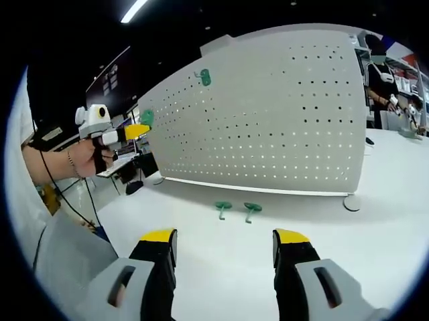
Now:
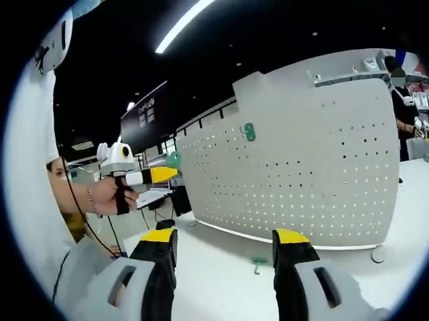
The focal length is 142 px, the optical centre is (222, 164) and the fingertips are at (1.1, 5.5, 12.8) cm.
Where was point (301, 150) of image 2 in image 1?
[259, 99]
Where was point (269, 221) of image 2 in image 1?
[232, 173]
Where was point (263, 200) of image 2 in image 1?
[224, 152]
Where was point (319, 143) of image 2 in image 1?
[277, 93]
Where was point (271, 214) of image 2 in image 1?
[233, 166]
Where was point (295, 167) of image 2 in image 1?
[254, 118]
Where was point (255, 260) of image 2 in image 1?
[218, 206]
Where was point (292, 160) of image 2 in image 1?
[251, 111]
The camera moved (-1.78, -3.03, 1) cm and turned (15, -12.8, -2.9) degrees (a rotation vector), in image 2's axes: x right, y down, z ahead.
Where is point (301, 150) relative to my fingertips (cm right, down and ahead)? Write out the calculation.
Same point in image 1: (259, 99)
Lens distortion: too large to triangulate
Depth ≈ 25.9 cm
Right of the camera ≈ 16.2 cm
Down from the camera ≈ -3.0 cm
Offset = (right, down, depth) − fingertips = (16.2, -3.0, 25.9) − (1.1, 5.5, 12.8) = (15.1, -8.5, 13.1) cm
Is that point where the fingertips would close? no
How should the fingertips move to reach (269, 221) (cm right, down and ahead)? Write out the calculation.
Same point in image 1: (232, 173)
Lens distortion: small
Without the rotation = (232, 173) rotated by (-15, 12.8, 2.9) degrees = (265, 215)
Shift in y = 215 − 221 = -6 px, too small to triangulate
Depth ≈ 34.6 cm
Right of the camera ≈ 12.8 cm
Down from the camera ≈ 15.5 cm
Offset = (right, down, depth) − fingertips = (12.8, 15.5, 34.6) − (1.1, 5.5, 12.8) = (11.7, 10.0, 21.8) cm
Is that point where the fingertips would close? no
